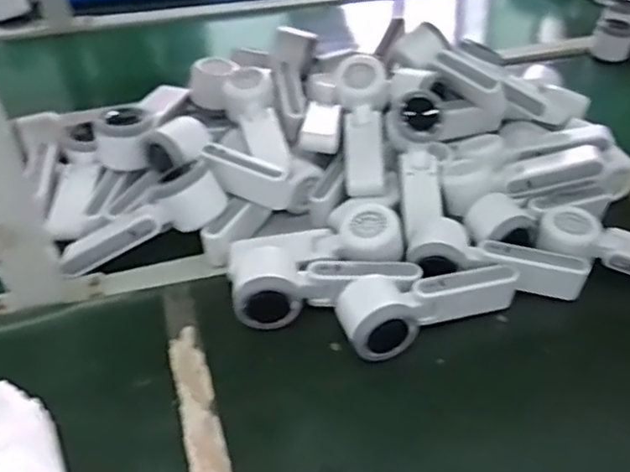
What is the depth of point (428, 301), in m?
0.55
